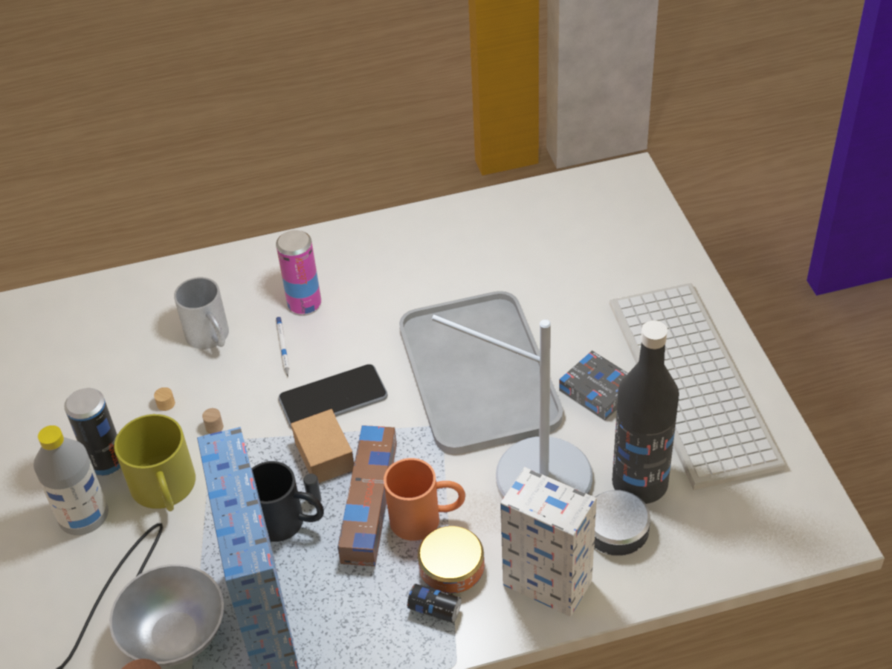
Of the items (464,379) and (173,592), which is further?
(464,379)

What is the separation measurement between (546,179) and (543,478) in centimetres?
76.8

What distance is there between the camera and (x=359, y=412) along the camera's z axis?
6.386 feet

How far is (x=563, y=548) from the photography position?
1.605 metres

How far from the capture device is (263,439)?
6.301ft

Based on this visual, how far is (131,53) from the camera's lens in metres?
3.666

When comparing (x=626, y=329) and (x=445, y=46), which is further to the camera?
(x=445, y=46)

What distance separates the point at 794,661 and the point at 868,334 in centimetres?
80.6

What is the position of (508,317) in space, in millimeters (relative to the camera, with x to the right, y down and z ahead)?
(94, -25, 2052)

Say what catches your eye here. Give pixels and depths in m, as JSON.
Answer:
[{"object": "mug", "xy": [285, 508], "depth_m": 1.760}, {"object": "battery", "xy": [434, 603], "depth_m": 1.693}]

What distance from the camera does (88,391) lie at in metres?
1.820

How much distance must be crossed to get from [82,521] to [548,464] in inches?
24.54

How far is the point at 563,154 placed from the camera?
3.234 metres

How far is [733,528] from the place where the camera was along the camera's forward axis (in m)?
1.784

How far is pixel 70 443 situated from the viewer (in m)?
1.747

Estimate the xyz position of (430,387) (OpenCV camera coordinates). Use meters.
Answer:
(-0.022, 0.077, 1.967)

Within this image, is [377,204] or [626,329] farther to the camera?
[377,204]

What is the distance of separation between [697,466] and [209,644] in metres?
0.680
